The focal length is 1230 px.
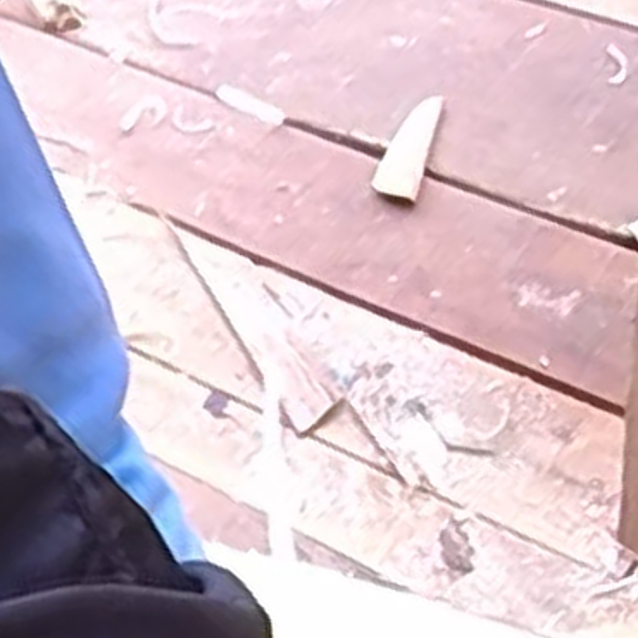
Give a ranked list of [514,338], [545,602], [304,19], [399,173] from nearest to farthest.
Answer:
[545,602]
[514,338]
[399,173]
[304,19]

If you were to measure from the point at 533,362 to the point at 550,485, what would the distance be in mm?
78

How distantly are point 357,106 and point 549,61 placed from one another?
14.4cm

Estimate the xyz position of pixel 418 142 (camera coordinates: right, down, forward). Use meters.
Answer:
(0.065, -0.116, 0.807)

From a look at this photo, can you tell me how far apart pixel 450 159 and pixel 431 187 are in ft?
0.15

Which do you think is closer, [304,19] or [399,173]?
[399,173]

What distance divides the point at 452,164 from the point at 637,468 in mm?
327

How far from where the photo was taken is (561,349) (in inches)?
26.80

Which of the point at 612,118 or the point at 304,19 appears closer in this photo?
the point at 612,118

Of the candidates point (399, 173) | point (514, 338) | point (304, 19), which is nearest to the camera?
point (514, 338)

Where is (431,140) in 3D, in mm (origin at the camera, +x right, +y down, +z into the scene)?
(76, -120, 824)

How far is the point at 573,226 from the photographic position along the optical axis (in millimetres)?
741

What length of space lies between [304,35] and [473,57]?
0.13 m

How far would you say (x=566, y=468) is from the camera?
0.64 metres

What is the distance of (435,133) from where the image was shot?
2.694ft

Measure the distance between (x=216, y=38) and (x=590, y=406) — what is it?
432 millimetres

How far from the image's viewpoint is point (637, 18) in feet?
2.78

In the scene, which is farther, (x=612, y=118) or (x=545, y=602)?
(x=612, y=118)

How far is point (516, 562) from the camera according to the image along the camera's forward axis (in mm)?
606

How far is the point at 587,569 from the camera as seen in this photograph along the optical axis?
0.59 meters

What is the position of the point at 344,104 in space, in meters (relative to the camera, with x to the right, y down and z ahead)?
(0.018, -0.147, 0.846)

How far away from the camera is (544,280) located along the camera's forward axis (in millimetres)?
713

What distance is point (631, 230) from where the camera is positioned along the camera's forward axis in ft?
2.38
